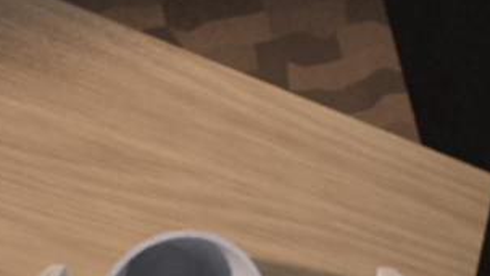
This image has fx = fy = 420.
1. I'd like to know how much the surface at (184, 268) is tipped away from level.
1°.
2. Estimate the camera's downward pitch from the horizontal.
71°.
